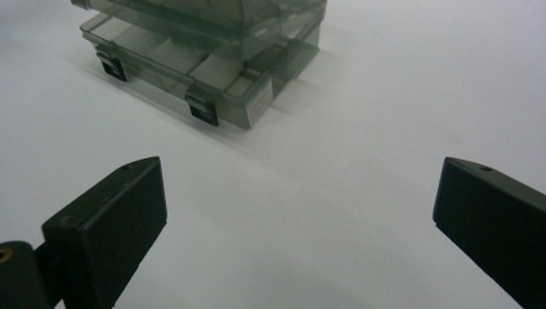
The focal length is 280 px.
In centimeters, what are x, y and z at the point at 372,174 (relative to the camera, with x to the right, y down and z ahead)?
(7.4, 1.5, 20.5)

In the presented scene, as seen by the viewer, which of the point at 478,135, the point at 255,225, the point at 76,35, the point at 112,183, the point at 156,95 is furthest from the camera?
the point at 76,35

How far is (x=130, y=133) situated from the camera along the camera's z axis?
24.3 cm

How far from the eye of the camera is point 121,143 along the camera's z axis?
0.237 m

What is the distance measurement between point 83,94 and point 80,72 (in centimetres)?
3.6

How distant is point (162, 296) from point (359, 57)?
0.260 m

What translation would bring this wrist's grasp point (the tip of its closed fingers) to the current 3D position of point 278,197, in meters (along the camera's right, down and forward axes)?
(-0.004, 0.025, 0.088)

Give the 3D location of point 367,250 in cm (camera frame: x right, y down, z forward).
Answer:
(6.0, 6.1, 17.7)

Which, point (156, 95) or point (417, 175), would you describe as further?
point (156, 95)

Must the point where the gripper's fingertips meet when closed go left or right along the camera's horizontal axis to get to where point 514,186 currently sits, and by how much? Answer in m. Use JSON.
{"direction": "right", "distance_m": 0.054}

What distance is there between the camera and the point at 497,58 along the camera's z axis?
0.853 ft

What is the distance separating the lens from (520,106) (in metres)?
0.229

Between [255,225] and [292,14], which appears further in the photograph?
[292,14]

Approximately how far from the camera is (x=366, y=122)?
230 mm

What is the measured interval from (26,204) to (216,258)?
0.158 m

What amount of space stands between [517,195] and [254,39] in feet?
0.586

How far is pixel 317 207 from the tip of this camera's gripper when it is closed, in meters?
0.091

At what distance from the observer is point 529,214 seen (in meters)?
0.064

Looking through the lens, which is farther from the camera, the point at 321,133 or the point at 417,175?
the point at 321,133

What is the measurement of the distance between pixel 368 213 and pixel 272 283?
0.258ft

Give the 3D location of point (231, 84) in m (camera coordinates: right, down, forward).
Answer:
(-0.033, -0.057, 0.227)

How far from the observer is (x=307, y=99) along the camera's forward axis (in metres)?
0.249

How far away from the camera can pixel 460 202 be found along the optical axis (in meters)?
0.083

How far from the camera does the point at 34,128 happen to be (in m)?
0.254

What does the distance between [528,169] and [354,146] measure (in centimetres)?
12.1

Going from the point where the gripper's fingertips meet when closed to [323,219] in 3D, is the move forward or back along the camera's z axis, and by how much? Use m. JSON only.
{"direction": "forward", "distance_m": 0.077}

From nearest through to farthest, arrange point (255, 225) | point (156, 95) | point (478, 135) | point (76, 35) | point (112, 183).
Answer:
point (112, 183), point (255, 225), point (478, 135), point (156, 95), point (76, 35)
